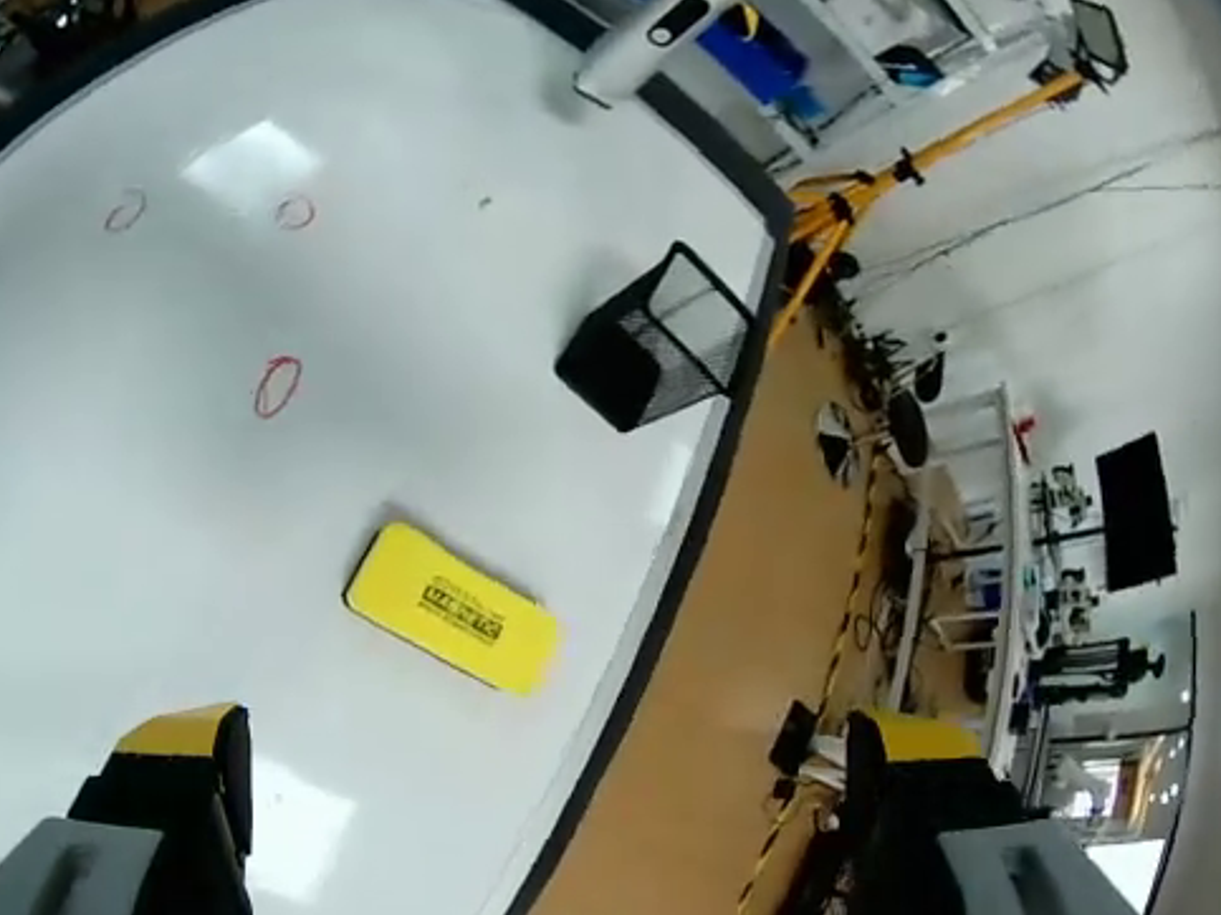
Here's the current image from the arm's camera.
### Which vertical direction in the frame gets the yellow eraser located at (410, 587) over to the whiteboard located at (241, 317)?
Up.

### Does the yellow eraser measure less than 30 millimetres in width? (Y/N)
N.

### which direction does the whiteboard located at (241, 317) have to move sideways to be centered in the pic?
Right.

